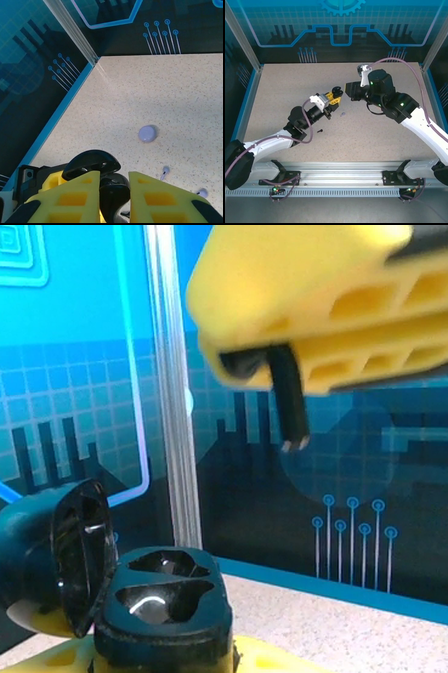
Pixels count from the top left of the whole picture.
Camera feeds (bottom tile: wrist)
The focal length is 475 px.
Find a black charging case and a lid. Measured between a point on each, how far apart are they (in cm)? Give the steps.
Black charging case: at (159, 671), depth ≈ 6.0 cm
Lid: at (52, 555), depth ≈ 7.1 cm
Difference across the image ≈ 2.1 cm
Depth difference = 7.1 - 6.0 = 1.1 cm
Straight-line distance = sqrt(difference across the image^2 + depth difference^2) = sqrt(2.1^2 + 1.1^2) = 2.4 cm
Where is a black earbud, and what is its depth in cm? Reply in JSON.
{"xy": [289, 407], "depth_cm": 9.6}
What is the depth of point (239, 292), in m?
0.087
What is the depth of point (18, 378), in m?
0.635
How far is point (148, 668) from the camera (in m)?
0.060
